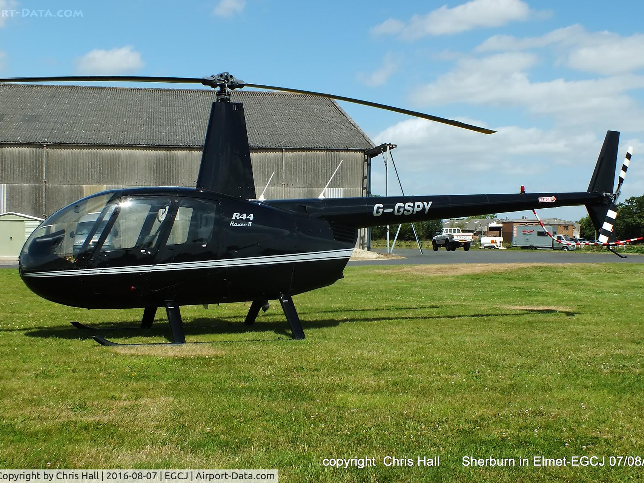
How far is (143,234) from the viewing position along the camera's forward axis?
9.46 metres

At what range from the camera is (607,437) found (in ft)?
17.9

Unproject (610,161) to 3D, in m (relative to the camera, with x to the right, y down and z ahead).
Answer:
(6.17, -1.71, 13.26)

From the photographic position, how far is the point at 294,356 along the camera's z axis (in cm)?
867

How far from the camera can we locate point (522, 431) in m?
5.60

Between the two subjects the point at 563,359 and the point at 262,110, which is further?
the point at 262,110

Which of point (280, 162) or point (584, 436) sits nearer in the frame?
point (584, 436)

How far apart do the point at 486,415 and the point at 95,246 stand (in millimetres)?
6203

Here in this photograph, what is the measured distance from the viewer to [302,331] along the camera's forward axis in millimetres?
10270

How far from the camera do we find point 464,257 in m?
38.7

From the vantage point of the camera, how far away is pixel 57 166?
39413 mm

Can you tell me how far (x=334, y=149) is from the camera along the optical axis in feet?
139

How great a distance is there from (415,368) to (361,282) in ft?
44.7

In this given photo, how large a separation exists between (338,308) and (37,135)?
32591 mm

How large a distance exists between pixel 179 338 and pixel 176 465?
4.92 metres

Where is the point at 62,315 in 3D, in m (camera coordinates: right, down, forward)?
(-5.50, 1.57, 13.00)

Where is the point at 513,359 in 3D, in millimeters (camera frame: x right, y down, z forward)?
(2654, 1641, 8594)

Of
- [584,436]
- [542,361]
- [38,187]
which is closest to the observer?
[584,436]

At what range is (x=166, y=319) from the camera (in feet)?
42.7

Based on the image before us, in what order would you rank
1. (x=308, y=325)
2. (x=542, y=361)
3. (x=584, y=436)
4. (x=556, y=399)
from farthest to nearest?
(x=308, y=325)
(x=542, y=361)
(x=556, y=399)
(x=584, y=436)

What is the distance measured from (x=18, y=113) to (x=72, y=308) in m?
33.0

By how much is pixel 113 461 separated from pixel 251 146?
3733 centimetres

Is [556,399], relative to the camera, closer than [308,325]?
Yes
